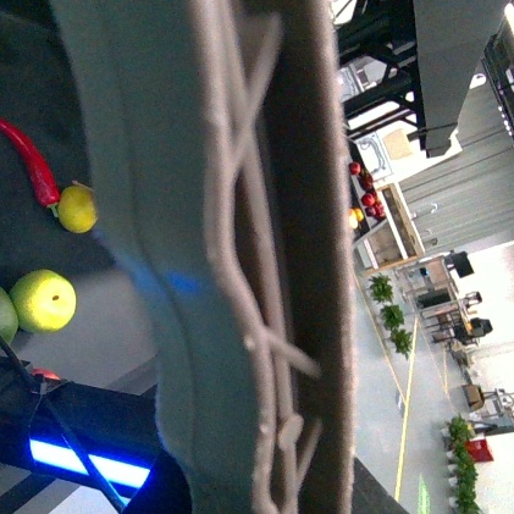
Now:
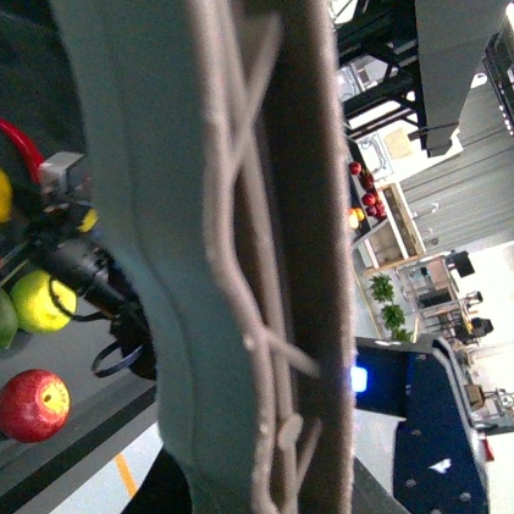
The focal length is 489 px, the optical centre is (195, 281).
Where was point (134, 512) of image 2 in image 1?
on the gripper
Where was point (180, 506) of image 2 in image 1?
on the gripper
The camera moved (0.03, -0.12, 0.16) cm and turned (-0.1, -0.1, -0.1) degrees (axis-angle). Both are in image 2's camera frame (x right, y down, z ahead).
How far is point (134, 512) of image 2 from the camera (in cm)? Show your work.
Match in image 1: it moves with the camera, so can't triangulate
Depth by eye ≈ 6.6 cm
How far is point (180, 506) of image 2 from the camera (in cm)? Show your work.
Match in image 1: it moves with the camera, so can't triangulate
Depth by eye ≈ 6.8 cm
